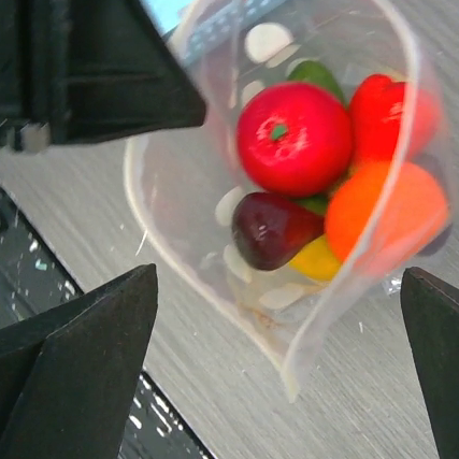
Looking at the image, the orange fruit located at x=414, y=215 is positioned relative to the red fruit located at x=295, y=138 in this vertical direction: down.
The horizontal direction the orange fruit located at x=414, y=215 must move in the image to reach the red fruit located at x=295, y=138 is left.
Vertical direction of the red fruit located at x=295, y=138 from the yellow fruit located at x=316, y=261 in the frame: up
The orange fruit located at x=414, y=215, compared to the yellow fruit located at x=316, y=261, appears on the right side in the image.
